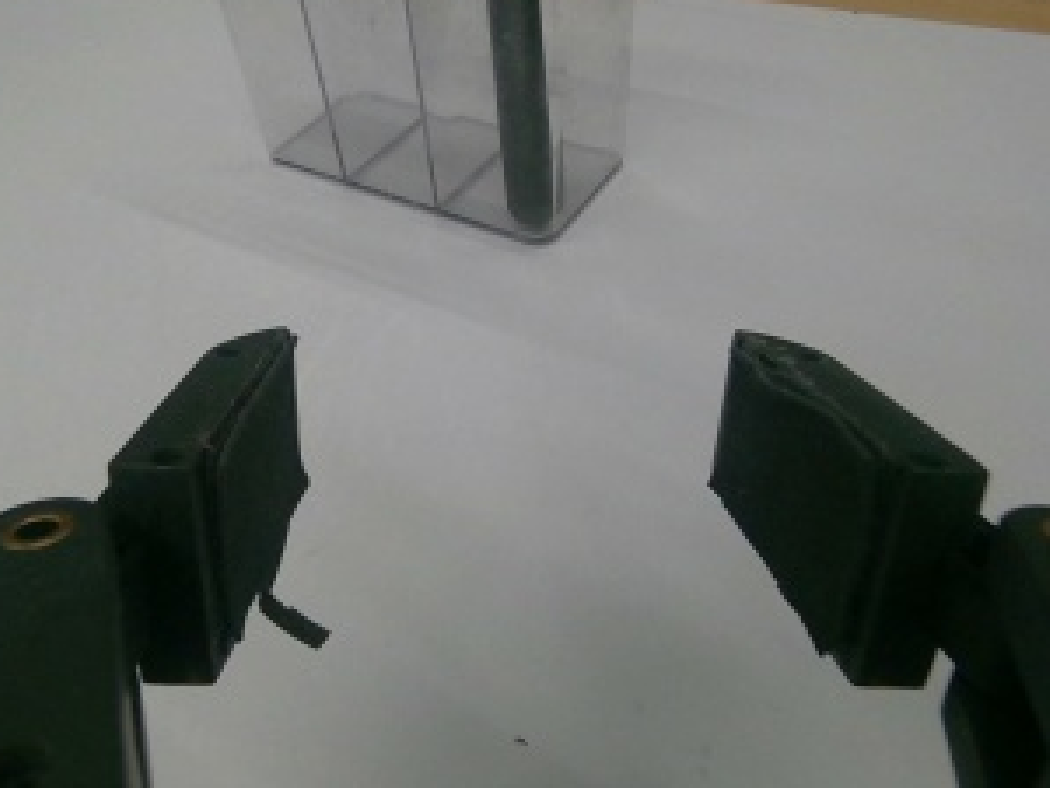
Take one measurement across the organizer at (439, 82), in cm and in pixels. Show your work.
Real size ≈ 13.4 cm
Edge pixels: (250, 96), (628, 96)
Size in pixels = 628 − 250 = 378 px
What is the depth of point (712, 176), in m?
0.27
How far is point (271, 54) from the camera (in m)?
0.26
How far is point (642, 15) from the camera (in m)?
0.35
